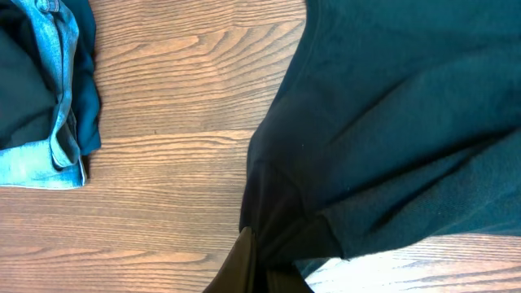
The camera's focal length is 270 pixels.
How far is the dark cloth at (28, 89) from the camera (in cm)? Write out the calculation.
Real size ≈ 13.2 cm
Edge pixels: (28, 19), (28, 142)
Apparent size = 142 - 19 = 123 px
Distance from the camera = focal length × real size / apparent size = 270 × 13.2 / 123 = 29.0 cm
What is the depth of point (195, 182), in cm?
34.6
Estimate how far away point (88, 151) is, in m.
0.356
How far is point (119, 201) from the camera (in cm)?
37.2
